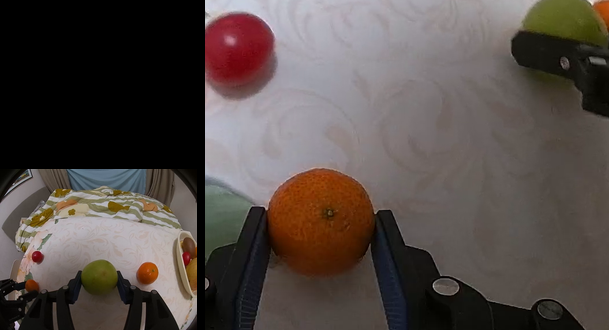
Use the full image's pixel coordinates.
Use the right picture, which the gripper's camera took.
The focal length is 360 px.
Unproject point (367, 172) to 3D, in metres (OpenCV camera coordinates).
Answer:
(-0.016, 0.003, 0.147)

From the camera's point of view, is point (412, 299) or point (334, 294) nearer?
point (412, 299)

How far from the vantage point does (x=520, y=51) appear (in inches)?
6.90

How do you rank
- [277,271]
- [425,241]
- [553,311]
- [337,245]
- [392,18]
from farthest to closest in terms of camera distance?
[392,18] → [425,241] → [277,271] → [337,245] → [553,311]

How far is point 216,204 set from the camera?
122mm

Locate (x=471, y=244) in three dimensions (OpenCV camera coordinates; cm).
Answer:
(3.0, 3.4, 15.4)

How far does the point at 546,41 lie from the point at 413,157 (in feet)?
0.288

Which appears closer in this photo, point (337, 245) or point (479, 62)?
point (337, 245)

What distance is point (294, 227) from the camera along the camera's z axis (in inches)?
3.85

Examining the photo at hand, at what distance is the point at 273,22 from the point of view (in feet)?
0.495

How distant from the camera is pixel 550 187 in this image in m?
0.177

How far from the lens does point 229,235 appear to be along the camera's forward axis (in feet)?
0.397

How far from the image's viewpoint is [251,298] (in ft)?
0.259

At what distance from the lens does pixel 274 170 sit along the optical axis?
13.4 cm

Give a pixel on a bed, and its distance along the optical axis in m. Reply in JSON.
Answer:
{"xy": [441, 3], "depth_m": 0.188}

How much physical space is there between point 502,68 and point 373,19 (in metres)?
0.076

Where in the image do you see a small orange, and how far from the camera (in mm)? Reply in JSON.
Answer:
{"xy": [321, 227], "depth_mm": 99}

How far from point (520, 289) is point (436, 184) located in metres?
0.066

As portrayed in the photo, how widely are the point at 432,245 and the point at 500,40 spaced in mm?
123
